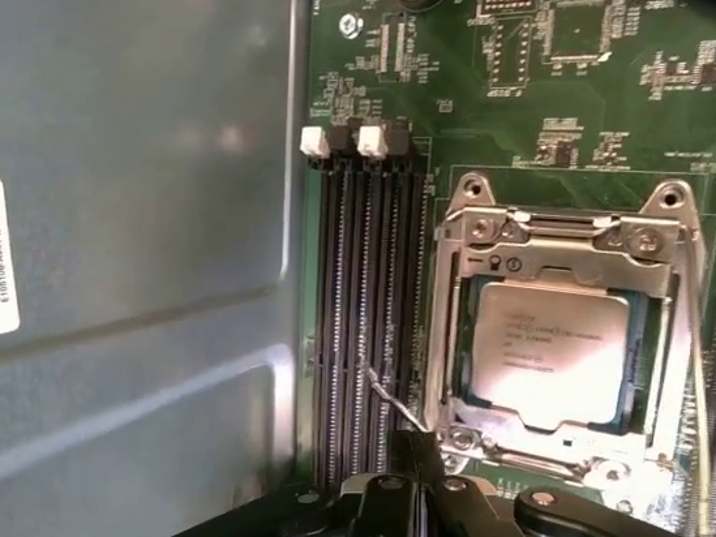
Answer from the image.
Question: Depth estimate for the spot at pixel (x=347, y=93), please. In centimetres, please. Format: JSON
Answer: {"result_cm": 18}

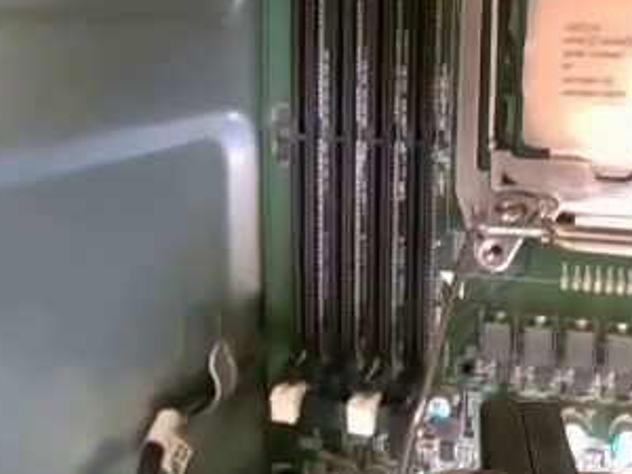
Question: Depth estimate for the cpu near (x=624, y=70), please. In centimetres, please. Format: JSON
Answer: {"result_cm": 18}

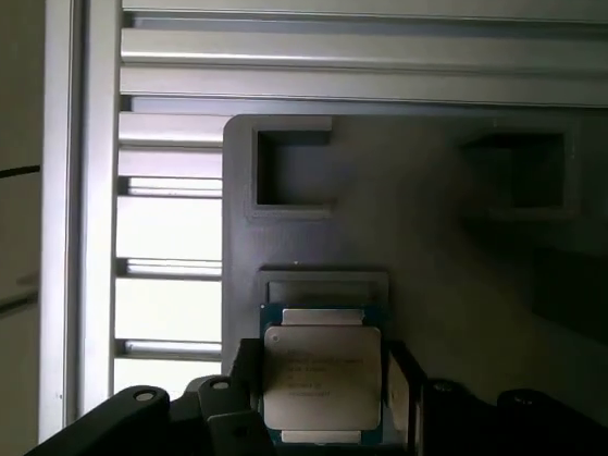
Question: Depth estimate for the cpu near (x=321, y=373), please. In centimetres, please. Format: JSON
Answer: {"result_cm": 15}

